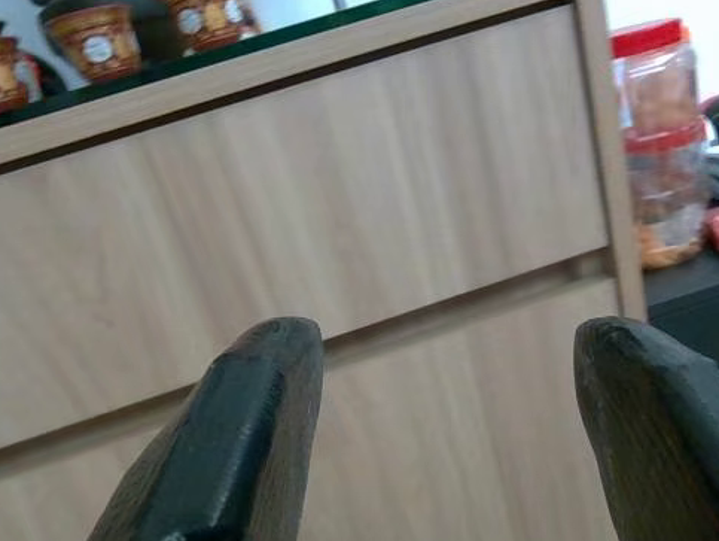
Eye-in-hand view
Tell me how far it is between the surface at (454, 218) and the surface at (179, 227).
165 mm.

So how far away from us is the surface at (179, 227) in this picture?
364 mm.

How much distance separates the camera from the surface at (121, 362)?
387 mm.

